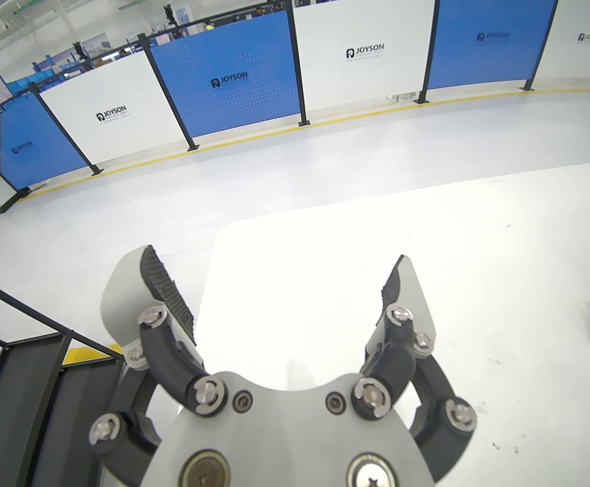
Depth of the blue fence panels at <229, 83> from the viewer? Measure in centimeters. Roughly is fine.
226 centimeters
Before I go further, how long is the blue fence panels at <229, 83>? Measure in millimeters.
1359 millimeters
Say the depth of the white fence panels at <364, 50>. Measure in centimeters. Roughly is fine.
213 centimeters
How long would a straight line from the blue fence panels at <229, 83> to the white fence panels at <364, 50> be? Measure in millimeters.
1423 millimeters
